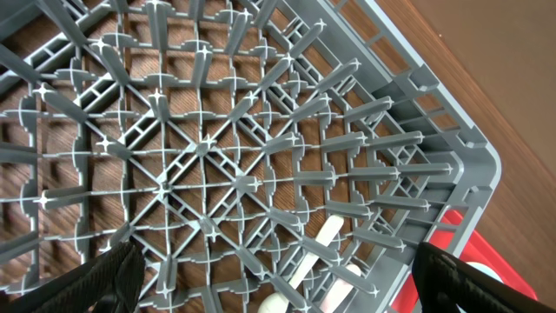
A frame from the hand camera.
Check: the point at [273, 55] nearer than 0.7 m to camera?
Yes
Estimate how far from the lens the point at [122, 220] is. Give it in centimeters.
28.2
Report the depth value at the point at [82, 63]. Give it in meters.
0.272
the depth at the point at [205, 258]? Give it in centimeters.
29.2
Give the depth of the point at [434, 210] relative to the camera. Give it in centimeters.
35.8
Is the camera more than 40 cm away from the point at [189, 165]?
No
